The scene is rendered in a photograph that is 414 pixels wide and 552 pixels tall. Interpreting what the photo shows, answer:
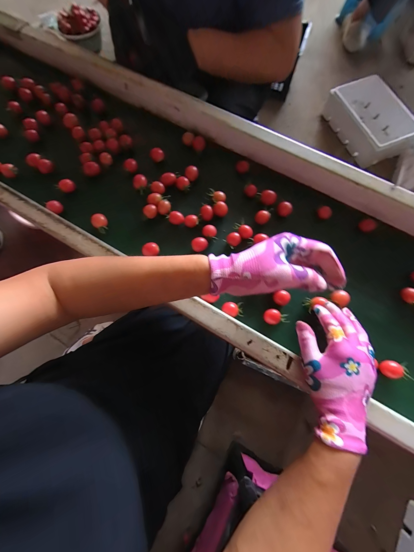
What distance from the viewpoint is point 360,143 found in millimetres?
1051

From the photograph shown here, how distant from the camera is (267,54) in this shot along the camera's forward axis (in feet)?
1.704

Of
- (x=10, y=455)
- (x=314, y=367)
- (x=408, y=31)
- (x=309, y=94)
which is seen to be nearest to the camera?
(x=10, y=455)

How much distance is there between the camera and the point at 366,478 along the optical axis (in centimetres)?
82.0

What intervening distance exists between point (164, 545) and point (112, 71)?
1.281 meters

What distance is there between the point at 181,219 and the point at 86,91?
0.415 m

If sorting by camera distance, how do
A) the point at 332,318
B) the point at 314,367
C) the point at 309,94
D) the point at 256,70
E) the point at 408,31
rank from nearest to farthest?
the point at 314,367
the point at 332,318
the point at 256,70
the point at 309,94
the point at 408,31

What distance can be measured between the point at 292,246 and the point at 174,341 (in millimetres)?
402

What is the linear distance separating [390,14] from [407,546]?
2.391 meters

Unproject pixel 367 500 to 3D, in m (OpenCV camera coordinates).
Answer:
(0.579, 0.810, 0.793)

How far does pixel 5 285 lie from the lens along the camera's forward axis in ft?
0.814

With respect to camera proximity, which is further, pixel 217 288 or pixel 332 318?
pixel 332 318

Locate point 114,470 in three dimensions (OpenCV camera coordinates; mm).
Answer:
(-91, 192, 217)

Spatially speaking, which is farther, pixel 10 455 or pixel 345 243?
pixel 345 243

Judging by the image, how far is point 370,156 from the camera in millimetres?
1033

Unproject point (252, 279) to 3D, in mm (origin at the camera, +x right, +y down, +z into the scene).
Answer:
(46, 4, 226)

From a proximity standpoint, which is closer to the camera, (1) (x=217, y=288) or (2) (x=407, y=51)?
(1) (x=217, y=288)

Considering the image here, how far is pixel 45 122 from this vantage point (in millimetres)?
491

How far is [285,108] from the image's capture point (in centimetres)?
116.0

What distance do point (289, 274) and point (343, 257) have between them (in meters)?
0.277

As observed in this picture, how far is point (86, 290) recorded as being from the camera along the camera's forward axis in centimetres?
26.0

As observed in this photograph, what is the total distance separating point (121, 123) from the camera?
46.7cm

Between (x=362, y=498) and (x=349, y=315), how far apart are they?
0.956 meters
